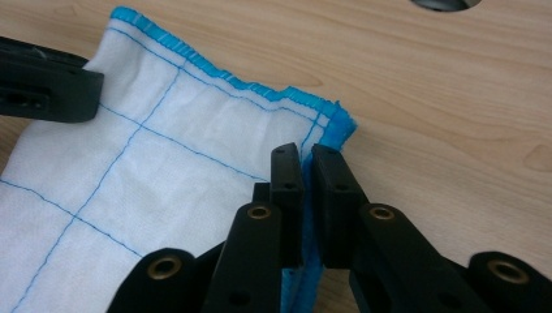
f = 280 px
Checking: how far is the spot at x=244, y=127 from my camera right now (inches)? around 4.7in
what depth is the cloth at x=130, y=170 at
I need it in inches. around 4.5in
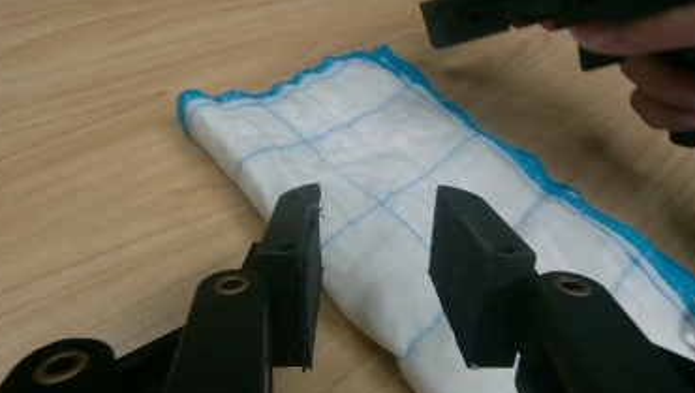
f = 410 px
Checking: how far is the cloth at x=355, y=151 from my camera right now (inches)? around 7.8in
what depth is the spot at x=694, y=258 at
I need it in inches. around 8.2in
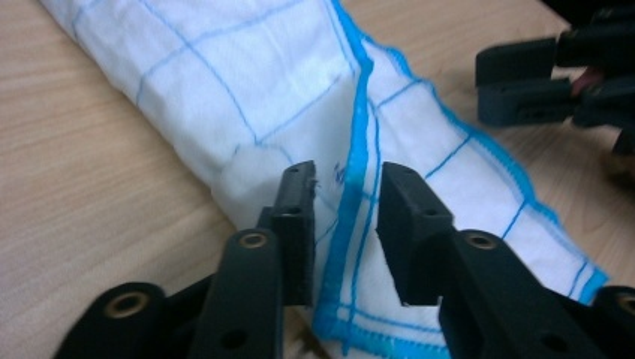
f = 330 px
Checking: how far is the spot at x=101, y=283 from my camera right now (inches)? around 4.0in
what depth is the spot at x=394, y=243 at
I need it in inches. around 3.3in
